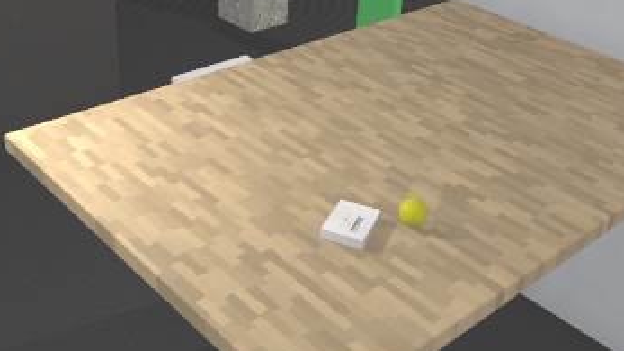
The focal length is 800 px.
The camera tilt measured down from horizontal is 32°.
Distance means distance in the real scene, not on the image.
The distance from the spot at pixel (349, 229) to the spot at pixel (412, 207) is 9.0 centimetres.
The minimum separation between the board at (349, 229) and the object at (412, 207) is 2.4 centimetres.
